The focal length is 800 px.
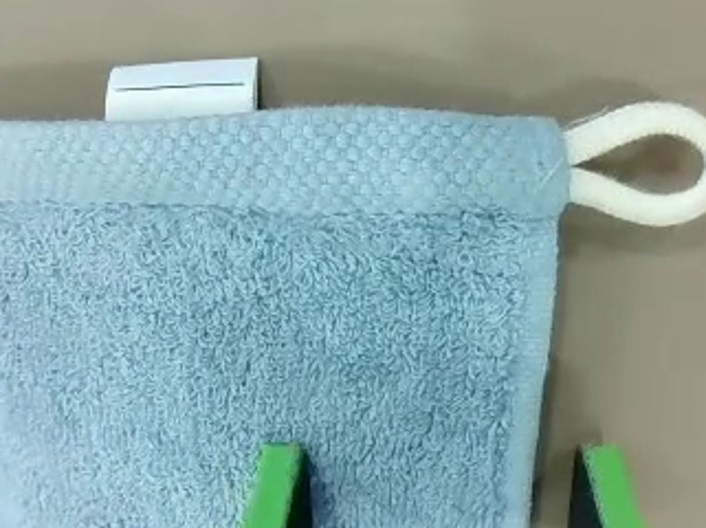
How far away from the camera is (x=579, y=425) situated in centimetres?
15.1

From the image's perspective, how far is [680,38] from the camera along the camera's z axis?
0.435 feet

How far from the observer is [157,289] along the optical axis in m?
0.151

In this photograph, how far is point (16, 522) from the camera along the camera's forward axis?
0.560 ft

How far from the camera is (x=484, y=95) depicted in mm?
141

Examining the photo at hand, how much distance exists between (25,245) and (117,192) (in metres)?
0.026

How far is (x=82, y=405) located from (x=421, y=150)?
0.089m

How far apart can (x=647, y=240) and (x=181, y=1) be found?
10.0 cm

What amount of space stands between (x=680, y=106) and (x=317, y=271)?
7.1cm

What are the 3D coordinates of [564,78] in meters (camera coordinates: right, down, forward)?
(0.038, -0.034, 0.138)

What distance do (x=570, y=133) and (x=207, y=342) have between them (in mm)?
78

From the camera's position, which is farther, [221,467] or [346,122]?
[221,467]

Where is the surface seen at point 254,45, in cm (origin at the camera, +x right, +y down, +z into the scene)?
(-1.9, -4.1, 14.7)

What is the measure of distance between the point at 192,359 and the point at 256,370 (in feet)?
0.043

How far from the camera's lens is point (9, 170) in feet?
0.491

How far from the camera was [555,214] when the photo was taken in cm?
13.4

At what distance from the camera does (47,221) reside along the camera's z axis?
0.499ft

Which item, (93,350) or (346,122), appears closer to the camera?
(346,122)

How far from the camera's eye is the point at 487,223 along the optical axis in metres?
0.135

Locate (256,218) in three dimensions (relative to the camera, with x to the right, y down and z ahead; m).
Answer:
(-0.017, -0.008, 0.143)
